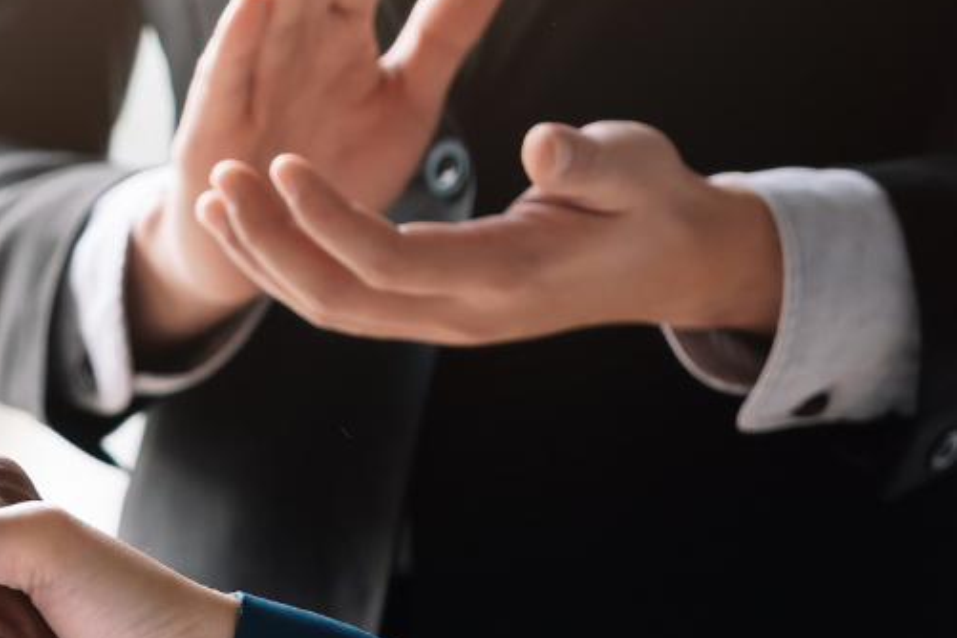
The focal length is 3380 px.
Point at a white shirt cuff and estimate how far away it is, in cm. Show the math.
Position in the image: (822, 310)
Edge pixels: (795, 428), (852, 172)
Size in the image = √((852 − 795)² + (428 − 172)²) = 262 px
Actual size ≈ 9.8 cm
Depth = focal length × actual size / size in the image = 3380 × 9.8 / 262 = 126.4 cm
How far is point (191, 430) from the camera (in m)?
1.404
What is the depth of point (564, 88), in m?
1.347
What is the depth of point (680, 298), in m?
1.260
